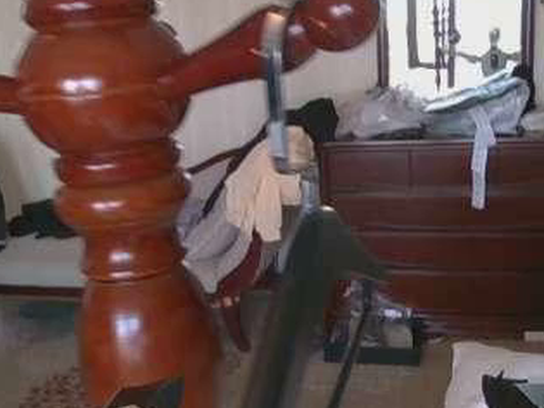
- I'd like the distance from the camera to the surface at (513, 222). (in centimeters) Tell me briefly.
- From where the picture was taken, the surface at (513, 222) is about 285 cm away.
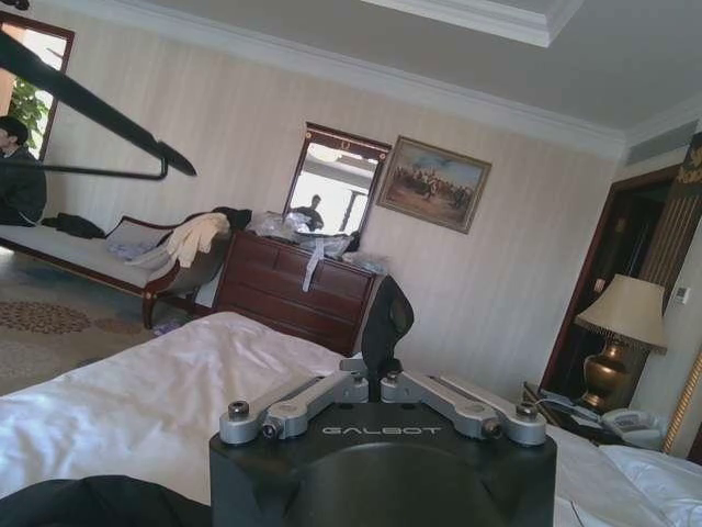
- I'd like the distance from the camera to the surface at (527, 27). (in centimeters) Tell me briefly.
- From where the picture was taken, the surface at (527, 27) is about 253 cm away.
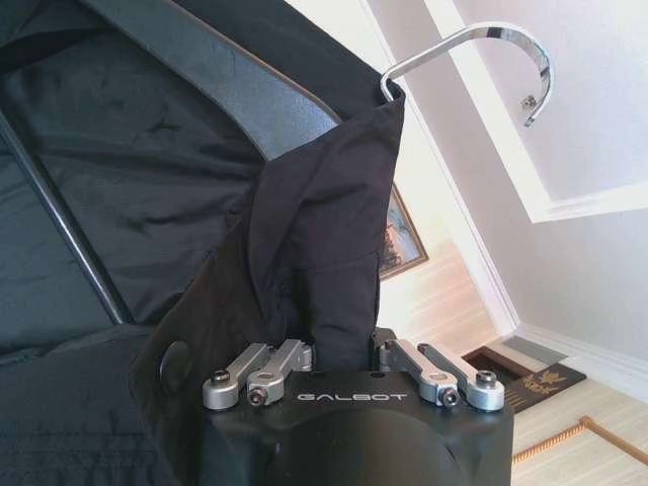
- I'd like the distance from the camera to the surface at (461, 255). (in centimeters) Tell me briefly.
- From where the picture was taken, the surface at (461, 255) is about 373 cm away.
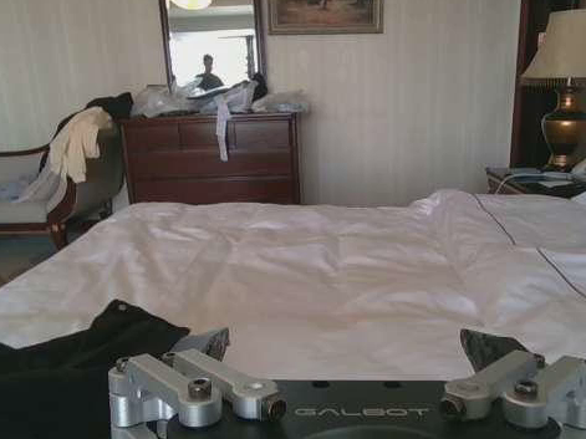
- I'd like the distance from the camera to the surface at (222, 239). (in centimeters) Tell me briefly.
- From where the picture was taken, the surface at (222, 239) is about 142 cm away.
